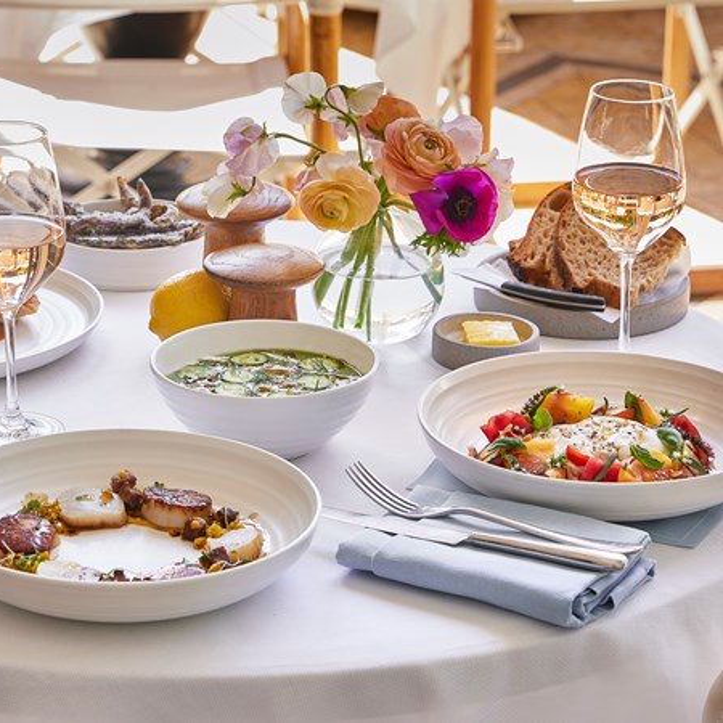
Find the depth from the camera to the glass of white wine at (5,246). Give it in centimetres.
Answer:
Roughly 157.9 centimetres.
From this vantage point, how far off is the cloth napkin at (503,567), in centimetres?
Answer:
The cloth napkin at (503,567) sits about 140.7 centimetres away.
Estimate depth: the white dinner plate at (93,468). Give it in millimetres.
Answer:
I'd say 1550 millimetres.
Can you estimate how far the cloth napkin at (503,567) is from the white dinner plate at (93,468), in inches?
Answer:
approx 11.6 inches
